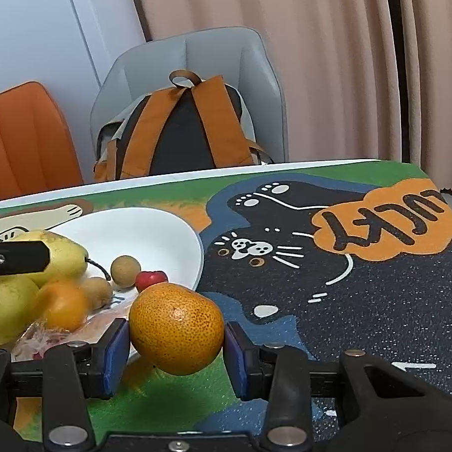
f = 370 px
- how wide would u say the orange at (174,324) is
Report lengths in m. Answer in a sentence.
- The span of the orange at (174,324) from edge to edge is 0.037 m.
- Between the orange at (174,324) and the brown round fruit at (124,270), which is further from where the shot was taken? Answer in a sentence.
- Of the brown round fruit at (124,270) and the orange at (174,324), the one sitting further away is the brown round fruit.
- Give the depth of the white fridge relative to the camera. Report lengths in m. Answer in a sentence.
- The camera is separated from the white fridge by 0.927 m.
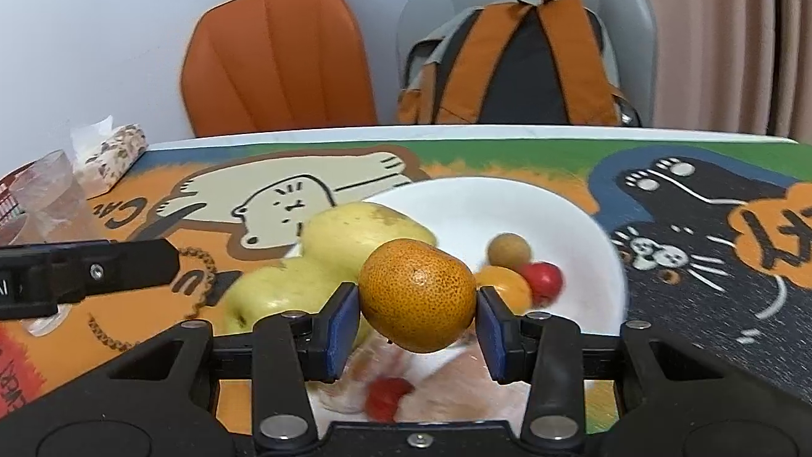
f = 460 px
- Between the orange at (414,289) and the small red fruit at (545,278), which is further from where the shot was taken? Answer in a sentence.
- Of the small red fruit at (545,278) and the orange at (414,289), the one sitting further away is the small red fruit.
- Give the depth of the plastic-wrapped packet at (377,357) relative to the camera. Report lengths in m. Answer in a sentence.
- The camera is separated from the plastic-wrapped packet at (377,357) by 0.221 m.
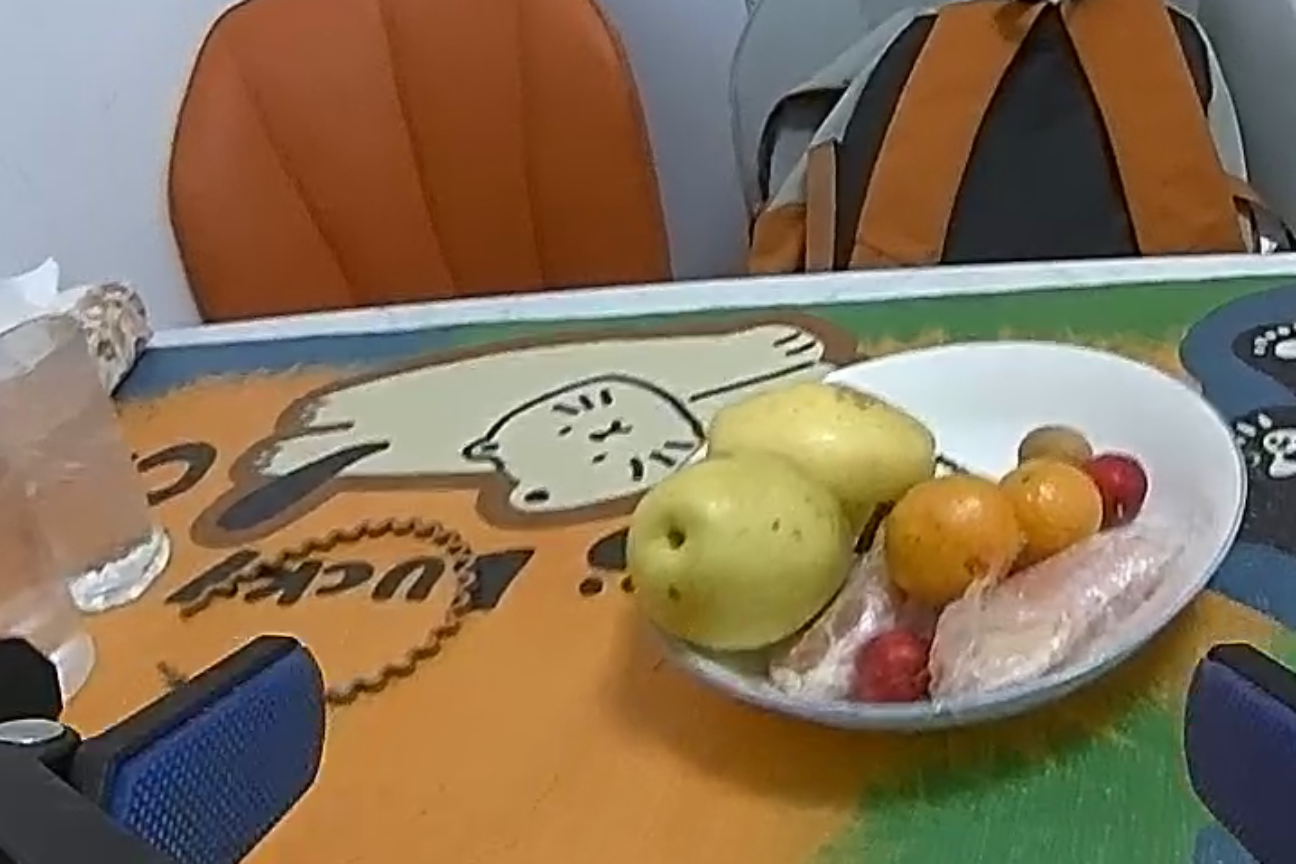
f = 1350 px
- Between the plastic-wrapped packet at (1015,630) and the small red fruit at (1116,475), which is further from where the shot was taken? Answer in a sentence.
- Of the small red fruit at (1116,475) and the plastic-wrapped packet at (1015,630), the one sitting further away is the small red fruit.
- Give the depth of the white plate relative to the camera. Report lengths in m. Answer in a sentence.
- The camera is separated from the white plate by 0.521 m.
